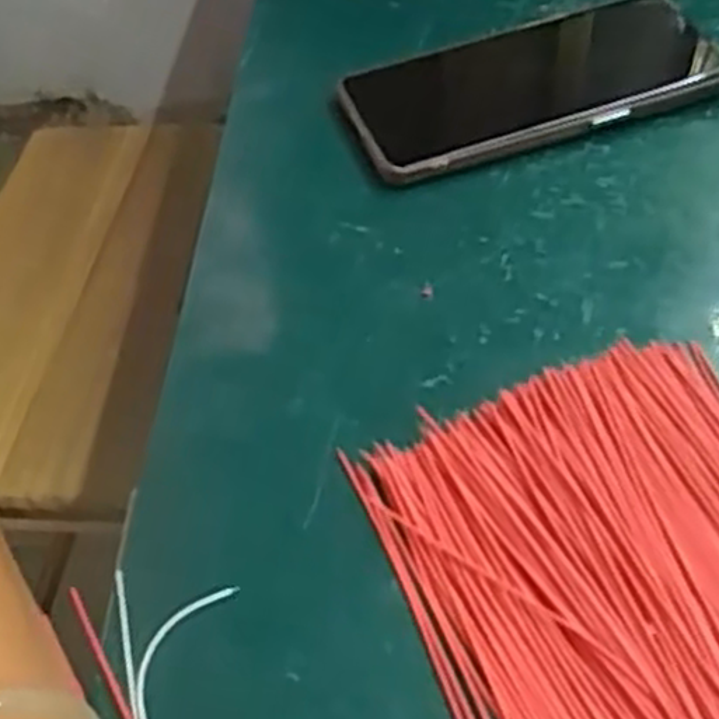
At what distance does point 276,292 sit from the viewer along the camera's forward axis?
39.2 centimetres

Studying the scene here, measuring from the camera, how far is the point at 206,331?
0.378 metres

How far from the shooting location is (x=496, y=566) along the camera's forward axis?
0.995ft

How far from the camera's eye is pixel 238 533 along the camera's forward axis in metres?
0.322

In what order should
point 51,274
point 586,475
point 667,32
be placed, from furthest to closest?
1. point 51,274
2. point 667,32
3. point 586,475

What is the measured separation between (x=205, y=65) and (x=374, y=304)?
137.8cm

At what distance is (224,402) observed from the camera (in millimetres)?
358

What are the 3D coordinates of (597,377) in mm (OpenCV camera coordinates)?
(78, 6, 342)

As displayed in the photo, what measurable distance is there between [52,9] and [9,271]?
0.867 m

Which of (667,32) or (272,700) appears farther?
(667,32)

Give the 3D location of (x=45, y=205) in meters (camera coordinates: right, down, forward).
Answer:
(-0.238, -0.117, 0.784)

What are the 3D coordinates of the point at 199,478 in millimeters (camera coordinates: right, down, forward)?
(-51, 38, 337)

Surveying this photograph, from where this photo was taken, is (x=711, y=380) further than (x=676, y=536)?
Yes

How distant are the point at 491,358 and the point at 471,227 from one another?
6.6cm

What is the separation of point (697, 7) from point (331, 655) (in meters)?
0.367

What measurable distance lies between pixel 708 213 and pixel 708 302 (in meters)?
0.050

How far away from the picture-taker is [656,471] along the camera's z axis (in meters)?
0.319

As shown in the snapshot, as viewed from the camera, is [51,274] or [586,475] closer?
[586,475]

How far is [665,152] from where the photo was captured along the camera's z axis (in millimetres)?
431

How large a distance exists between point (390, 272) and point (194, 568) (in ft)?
0.463

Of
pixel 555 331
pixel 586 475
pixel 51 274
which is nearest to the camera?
pixel 586 475

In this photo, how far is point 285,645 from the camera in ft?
0.979

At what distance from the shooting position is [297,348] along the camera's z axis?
374 millimetres
